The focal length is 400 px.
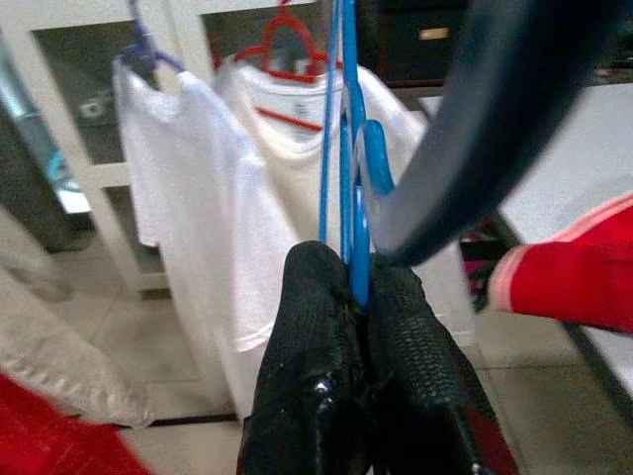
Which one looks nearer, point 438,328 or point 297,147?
point 438,328

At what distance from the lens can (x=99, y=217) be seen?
103.6cm

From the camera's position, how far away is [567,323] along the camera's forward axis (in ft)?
0.79

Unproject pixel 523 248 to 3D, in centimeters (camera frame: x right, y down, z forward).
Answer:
(13.3, 1.0, 25.6)

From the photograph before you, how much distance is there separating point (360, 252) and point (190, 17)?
2.789 ft

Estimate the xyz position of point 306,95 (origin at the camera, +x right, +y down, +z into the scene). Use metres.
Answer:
(-0.011, -0.144, 0.419)

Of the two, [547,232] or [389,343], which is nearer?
[389,343]

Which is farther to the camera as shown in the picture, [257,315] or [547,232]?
[257,315]

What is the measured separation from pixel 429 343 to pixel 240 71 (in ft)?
1.52

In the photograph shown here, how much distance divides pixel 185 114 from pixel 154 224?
27.9cm

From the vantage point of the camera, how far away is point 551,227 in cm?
30.0

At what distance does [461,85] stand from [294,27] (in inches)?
15.32

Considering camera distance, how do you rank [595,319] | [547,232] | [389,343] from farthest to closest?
[547,232]
[595,319]
[389,343]

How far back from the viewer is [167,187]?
54.0cm

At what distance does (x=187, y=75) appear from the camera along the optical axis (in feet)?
1.19

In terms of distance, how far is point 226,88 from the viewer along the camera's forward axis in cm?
46.3

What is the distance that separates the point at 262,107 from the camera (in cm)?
46.4

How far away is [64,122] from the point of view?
891 mm

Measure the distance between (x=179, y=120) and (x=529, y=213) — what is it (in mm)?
339

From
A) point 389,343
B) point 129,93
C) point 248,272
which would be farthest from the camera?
point 129,93

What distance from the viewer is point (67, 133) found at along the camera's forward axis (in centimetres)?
90.7

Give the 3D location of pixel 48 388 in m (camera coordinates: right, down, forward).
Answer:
(-0.301, 0.174, 0.450)
